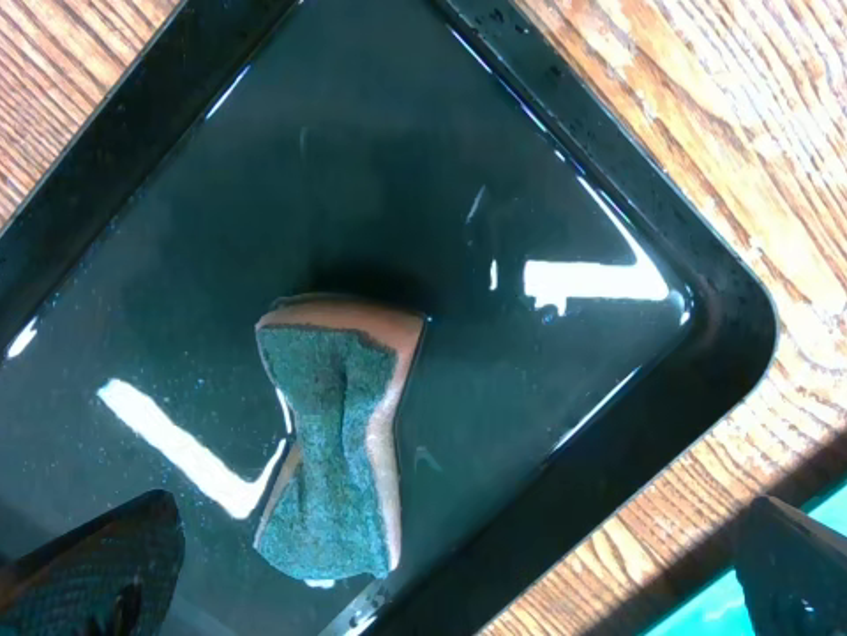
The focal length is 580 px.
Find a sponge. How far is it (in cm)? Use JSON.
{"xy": [339, 343], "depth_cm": 17.1}
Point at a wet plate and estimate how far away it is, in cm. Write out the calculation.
Position in the image: (374, 152)
Opposite edges: (88, 126), (507, 602)
Apparent size = sqrt((507 - 88)**2 + (602 - 126)**2) = 634 px
True size ~ 19.1 cm
Depth = focal length * true size / apparent size = 580 * 19.1 / 634 = 17.5 cm
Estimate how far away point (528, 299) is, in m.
0.201
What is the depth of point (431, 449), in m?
0.215
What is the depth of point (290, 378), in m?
0.176
